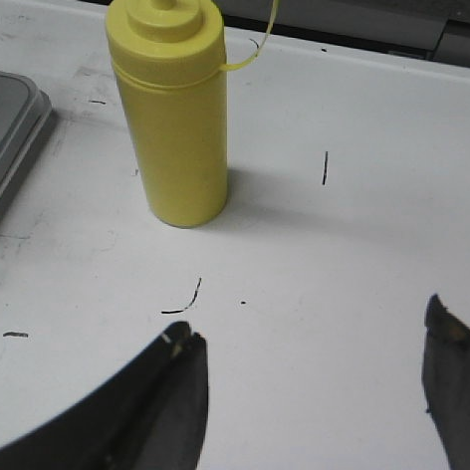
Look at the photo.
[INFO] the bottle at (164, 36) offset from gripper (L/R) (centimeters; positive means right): -7.3
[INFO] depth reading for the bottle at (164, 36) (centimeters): 24.6
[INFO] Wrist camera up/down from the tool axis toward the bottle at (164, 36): up
